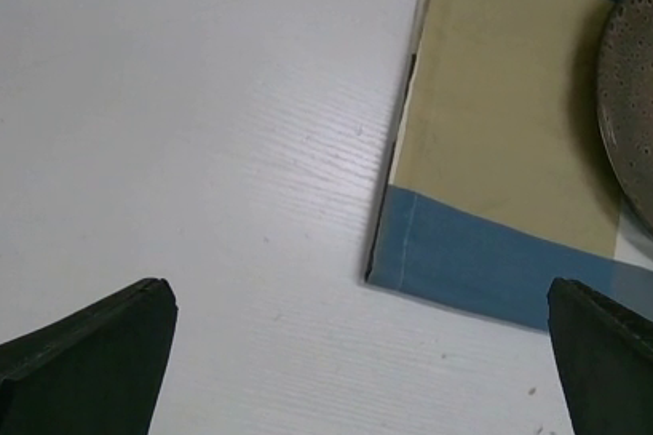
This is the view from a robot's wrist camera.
Would the placemat at (502, 197) remain out ahead of the end effector after it moves 9 centimeters forward? Return a boolean. Answer: true
teleop check: sideways distance from claw to the placemat at (502, 197) in centimetres? Roughly is fine. Answer: right: 9 centimeters
